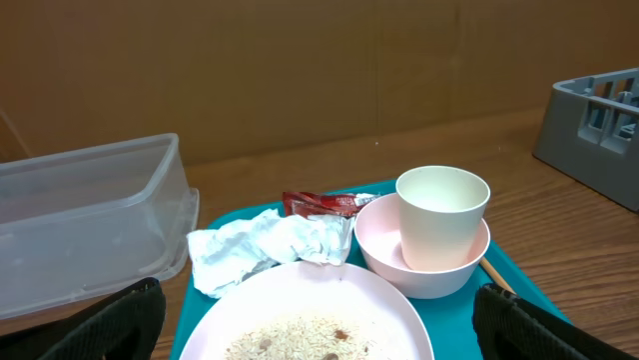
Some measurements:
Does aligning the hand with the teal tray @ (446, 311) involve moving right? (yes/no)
yes
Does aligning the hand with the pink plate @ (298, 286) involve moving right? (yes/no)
no
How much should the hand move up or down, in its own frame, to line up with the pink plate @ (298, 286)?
The gripper should go 14.5 cm down.
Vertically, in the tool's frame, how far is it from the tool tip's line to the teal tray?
It's 14.8 cm down.
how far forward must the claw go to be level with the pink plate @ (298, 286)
Estimated 15.4 cm.
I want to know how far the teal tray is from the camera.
27.5 cm.
